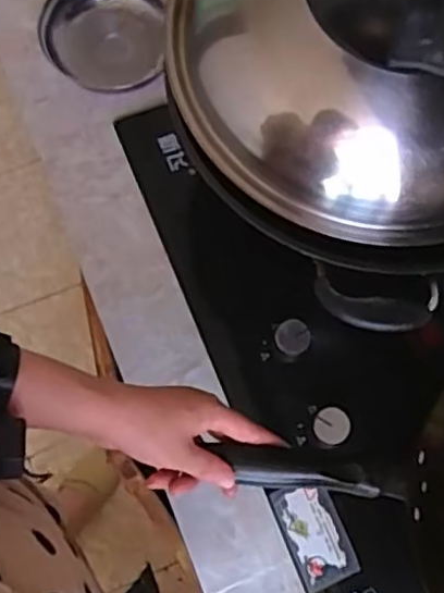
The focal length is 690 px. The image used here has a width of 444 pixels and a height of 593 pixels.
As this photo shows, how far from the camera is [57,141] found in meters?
0.78

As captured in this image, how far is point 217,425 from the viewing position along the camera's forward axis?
0.51m

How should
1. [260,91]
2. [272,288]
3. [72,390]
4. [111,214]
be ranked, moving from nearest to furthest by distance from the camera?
[72,390], [260,91], [111,214], [272,288]

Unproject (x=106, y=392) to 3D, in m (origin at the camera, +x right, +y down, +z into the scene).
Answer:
(-0.078, 0.065, 0.472)

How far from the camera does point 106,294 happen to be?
0.74 m

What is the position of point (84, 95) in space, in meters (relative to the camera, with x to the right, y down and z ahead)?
(-0.152, -0.223, 0.785)

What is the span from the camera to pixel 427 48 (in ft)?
1.42

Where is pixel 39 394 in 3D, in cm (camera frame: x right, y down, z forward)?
(-11.8, 6.4, 45.8)

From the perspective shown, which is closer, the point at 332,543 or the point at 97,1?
the point at 332,543

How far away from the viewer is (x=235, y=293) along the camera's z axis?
0.88 metres

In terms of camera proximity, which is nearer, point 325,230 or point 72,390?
point 72,390

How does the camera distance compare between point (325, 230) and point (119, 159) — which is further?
point (119, 159)

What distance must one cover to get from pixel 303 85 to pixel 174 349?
292 mm

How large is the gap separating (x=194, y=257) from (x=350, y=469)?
1.334 feet

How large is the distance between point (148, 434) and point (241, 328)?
421mm

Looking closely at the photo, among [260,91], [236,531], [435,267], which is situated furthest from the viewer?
[236,531]

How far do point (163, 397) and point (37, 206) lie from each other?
110.3 centimetres

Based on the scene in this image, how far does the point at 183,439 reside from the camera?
49.1 centimetres

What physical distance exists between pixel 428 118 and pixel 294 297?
35.9 cm

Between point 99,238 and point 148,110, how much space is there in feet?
0.53

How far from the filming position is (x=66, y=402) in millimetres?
462

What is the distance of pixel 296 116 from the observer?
593 millimetres

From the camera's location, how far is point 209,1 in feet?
2.06
